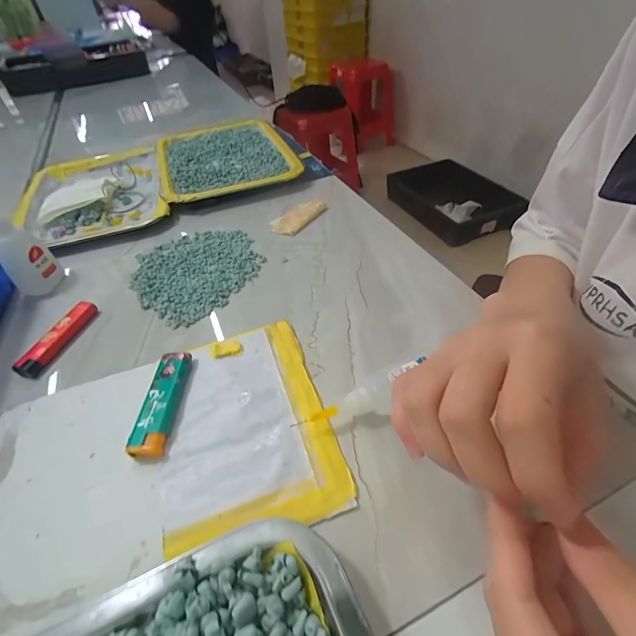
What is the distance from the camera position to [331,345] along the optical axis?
289 mm

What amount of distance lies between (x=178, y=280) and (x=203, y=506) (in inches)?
8.81

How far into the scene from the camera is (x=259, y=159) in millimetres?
532

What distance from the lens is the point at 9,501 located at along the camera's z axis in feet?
0.711

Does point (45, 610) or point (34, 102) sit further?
point (34, 102)

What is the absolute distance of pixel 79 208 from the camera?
466 mm

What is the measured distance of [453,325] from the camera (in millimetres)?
288

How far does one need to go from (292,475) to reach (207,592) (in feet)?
0.229

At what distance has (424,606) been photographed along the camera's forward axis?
170 millimetres

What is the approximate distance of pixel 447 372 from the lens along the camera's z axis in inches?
6.01

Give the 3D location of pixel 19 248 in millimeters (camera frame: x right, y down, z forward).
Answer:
(-286, -67, 345)

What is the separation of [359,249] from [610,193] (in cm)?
21.9

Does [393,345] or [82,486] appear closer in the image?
[82,486]

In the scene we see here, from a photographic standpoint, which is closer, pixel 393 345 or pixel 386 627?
pixel 386 627

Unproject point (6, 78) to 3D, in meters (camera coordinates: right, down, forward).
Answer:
(-0.978, -0.752, 1.133)

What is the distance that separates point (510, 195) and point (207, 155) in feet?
5.377

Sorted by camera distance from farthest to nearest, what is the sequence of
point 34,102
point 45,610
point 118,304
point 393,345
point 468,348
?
point 34,102 → point 118,304 → point 393,345 → point 45,610 → point 468,348

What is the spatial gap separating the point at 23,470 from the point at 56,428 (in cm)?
2.9

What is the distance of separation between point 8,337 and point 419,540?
374mm

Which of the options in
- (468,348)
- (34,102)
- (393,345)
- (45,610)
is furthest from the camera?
(34,102)

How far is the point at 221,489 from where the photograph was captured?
21.0 cm

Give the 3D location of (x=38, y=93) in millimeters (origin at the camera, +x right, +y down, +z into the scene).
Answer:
(-986, -790, 1271)

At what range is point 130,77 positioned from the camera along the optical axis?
48.31 inches
